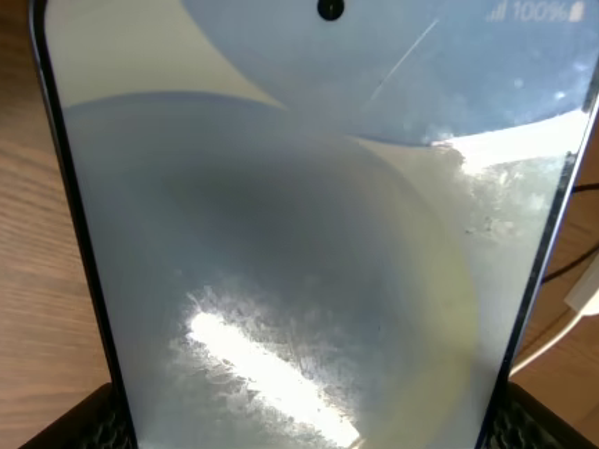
**Please state the horizontal and vertical adjustment that aligns the gripper's axis with the phone.
1: right: 0 cm, down: 6 cm 2: right: 0 cm, up: 6 cm**
2

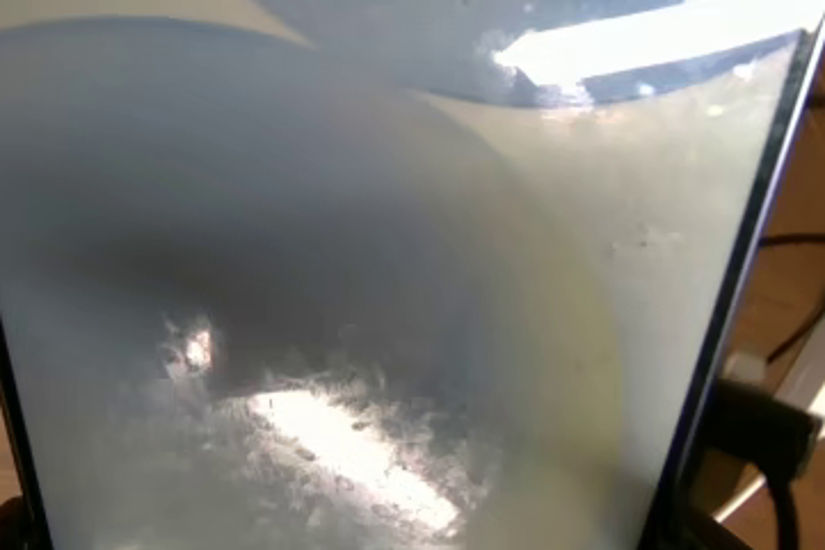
**Please state the horizontal and vertical adjustment that aligns the gripper's axis with the phone.
1: right: 0 cm, down: 6 cm 2: right: 0 cm, up: 6 cm**
2

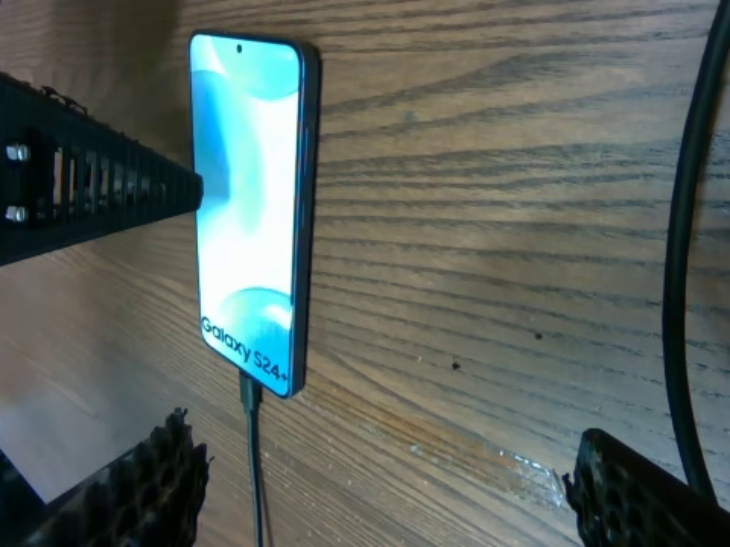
**Please state the horizontal and vertical adjustment that aligns the gripper's axis with the phone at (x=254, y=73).
1: left: 6 cm, up: 6 cm 2: right: 6 cm, down: 6 cm 3: right: 6 cm, up: 6 cm 4: left: 6 cm, down: 6 cm**
1

